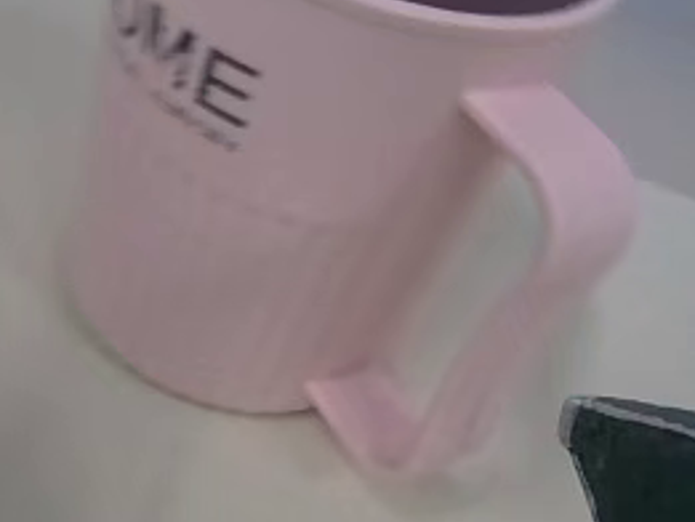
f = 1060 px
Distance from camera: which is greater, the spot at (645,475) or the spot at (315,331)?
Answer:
the spot at (315,331)
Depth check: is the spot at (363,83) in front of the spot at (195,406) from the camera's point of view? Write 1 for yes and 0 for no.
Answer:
1
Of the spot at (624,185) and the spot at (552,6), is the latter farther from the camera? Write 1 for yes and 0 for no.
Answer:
1
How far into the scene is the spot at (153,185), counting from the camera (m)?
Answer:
about 0.175 meters
